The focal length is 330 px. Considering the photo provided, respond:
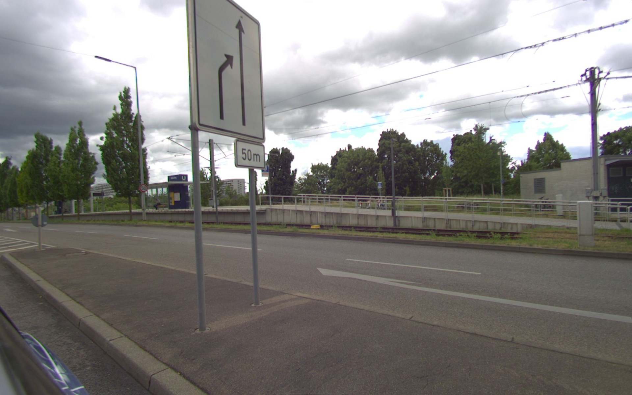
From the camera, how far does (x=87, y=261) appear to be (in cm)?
782

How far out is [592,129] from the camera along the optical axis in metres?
19.0

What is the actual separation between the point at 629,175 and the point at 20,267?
31770 mm

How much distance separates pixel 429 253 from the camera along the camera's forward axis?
29.0 feet

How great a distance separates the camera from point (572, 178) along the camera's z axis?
990 inches

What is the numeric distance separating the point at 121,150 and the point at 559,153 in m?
46.4

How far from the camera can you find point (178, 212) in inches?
1192

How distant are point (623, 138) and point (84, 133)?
6099 centimetres

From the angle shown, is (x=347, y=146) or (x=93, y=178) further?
(x=347, y=146)

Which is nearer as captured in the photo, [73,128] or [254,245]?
[254,245]

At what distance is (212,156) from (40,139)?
24.3 metres

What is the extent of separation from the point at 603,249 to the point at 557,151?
40190 mm

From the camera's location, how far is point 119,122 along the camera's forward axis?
25588 millimetres

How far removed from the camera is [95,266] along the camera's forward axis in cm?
715

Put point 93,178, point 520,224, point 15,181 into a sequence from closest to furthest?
point 520,224, point 93,178, point 15,181

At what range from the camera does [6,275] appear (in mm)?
7099

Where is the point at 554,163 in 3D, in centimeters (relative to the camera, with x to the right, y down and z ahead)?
(2929, -388, 3956)

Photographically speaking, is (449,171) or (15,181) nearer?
(449,171)

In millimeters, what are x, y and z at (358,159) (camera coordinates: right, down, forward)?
(6365, -4778, 43819)

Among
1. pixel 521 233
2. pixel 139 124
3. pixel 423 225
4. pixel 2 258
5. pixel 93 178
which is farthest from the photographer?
pixel 93 178

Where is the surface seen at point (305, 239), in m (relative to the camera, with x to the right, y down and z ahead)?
(-0.20, 1.60, 12.49)

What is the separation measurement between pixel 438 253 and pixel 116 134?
25.7m

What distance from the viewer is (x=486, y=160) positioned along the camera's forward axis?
2986 centimetres
